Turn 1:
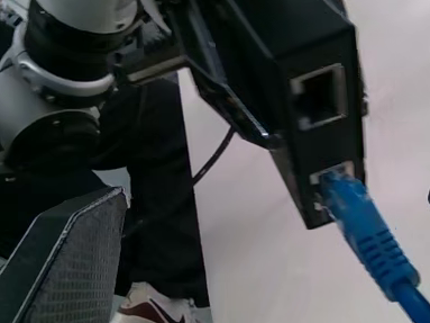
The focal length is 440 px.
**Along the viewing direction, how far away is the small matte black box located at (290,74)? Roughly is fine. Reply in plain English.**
That's 10 centimeters.

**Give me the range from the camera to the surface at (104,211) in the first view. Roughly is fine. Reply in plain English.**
Somewhere near 9 centimeters.

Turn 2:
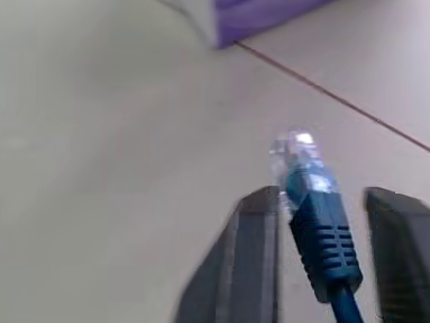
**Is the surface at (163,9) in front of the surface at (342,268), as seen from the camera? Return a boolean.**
False

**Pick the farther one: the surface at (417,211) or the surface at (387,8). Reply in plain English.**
The farther one is the surface at (387,8).

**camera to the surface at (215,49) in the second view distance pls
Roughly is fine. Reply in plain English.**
It's about 21 centimeters away.

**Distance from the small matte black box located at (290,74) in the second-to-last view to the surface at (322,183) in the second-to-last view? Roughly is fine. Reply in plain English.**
It comes to 3 centimeters.

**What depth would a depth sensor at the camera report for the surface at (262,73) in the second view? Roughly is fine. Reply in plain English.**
I'd say 20 centimeters.

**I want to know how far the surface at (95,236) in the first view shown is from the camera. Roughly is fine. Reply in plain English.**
The camera is 8 centimeters from the surface at (95,236) in the first view shown.

